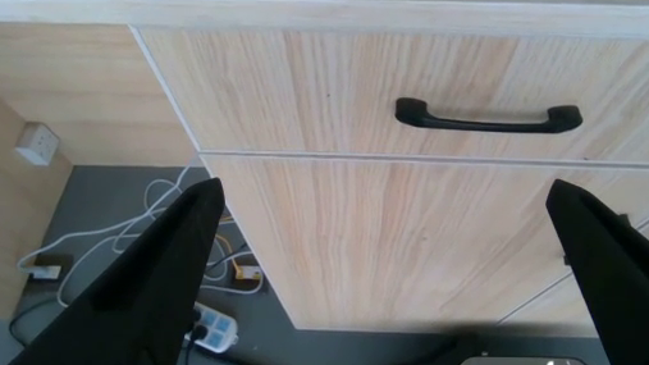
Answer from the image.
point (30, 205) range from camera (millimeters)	1224
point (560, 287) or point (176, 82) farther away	point (560, 287)
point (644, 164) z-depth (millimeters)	351
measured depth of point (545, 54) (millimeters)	253
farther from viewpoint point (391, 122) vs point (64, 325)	point (391, 122)
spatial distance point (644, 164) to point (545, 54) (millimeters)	185
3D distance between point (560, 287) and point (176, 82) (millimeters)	672
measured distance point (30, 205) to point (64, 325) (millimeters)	1374
